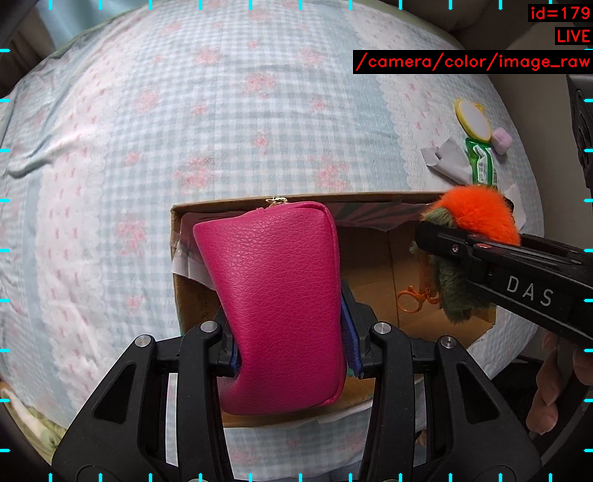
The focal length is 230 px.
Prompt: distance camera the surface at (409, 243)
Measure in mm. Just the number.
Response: 279

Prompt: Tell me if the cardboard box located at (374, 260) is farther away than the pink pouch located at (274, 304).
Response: Yep

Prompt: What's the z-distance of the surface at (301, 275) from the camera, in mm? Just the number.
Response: 89

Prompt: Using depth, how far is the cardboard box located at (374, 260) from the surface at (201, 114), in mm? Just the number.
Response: 291

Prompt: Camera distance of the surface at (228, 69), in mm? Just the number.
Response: 275

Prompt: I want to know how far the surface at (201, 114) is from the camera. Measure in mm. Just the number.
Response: 258

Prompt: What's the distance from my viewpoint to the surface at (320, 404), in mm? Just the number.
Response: 82

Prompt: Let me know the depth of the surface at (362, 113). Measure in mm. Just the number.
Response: 303

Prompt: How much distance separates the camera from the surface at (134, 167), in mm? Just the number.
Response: 233

